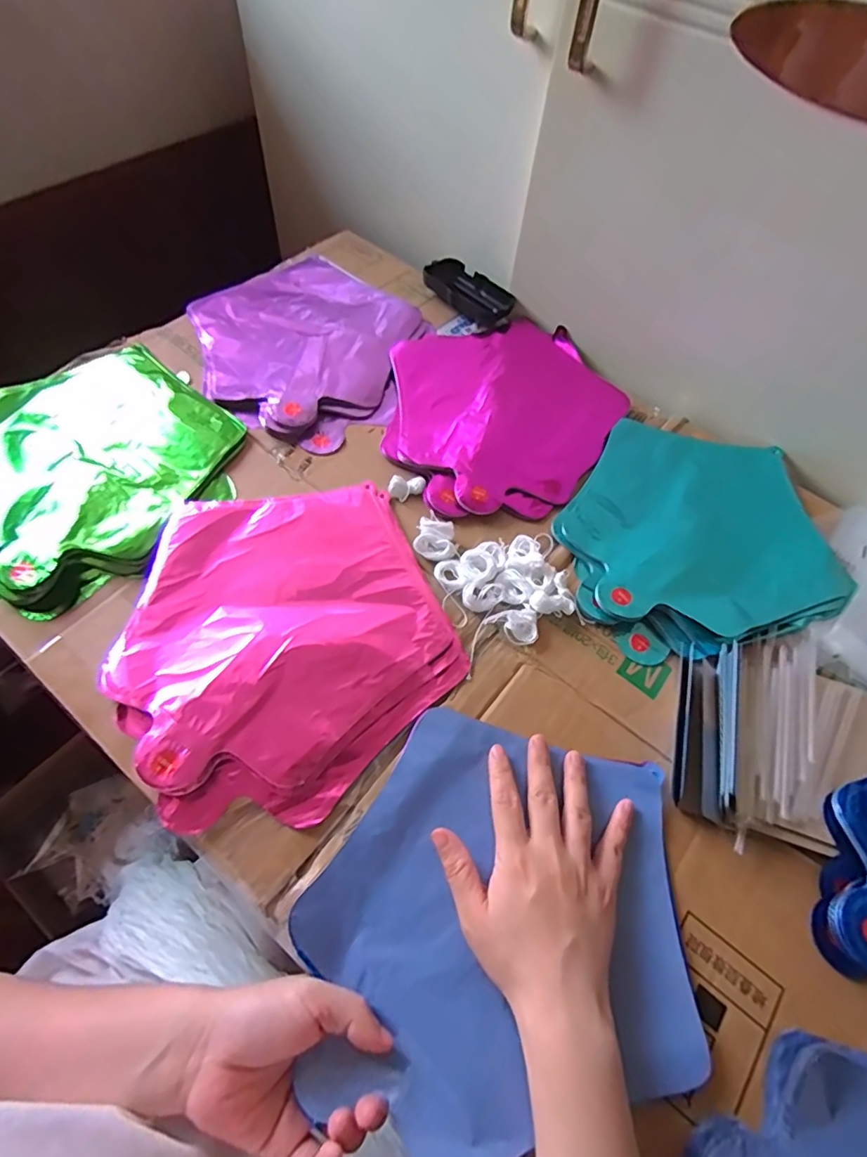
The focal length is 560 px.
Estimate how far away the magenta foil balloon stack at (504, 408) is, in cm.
54.3
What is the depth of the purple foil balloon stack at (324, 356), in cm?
57.2
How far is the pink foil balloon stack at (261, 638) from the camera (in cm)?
40.7
